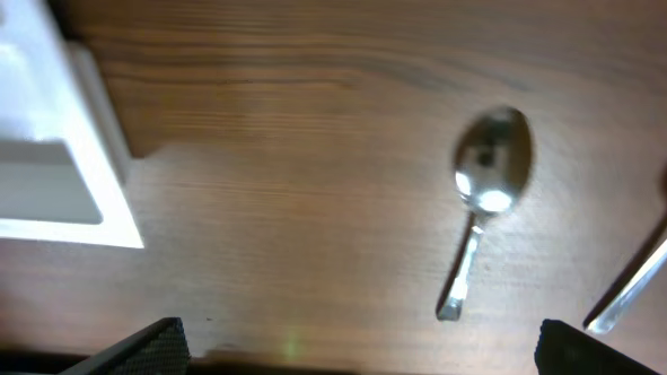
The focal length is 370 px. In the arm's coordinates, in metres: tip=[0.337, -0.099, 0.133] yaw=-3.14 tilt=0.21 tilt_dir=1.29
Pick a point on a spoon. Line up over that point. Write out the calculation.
Spoon: at (492, 163)
Spot straight below the gripper: (374, 116)
Gap right in the image ≈ 0.072 m
Gap up in the image ≈ -0.025 m
Image right, in the arm's axes = (cos(yaw), sin(yaw)) = (cos(-3.14), sin(-3.14)) = (-1.000, -0.002)
Image up, in the arm's axes = (-sin(yaw), cos(yaw)) = (0.002, -1.000)
Move = gap right * image right + gap up * image up = 0.072 * (-1.000, -0.002) + (-0.025) * (0.002, -1.000) = (-0.072, 0.025) m
Target = tip + move = (0.337, -0.099) + (-0.072, 0.025) = (0.265, -0.074) m
Distance to move = sqrt((-0.072)^2 + 0.025^2) = 0.076 m
Lined up before moving (within 0.02 m)? 0.076 >= 0.02, so no
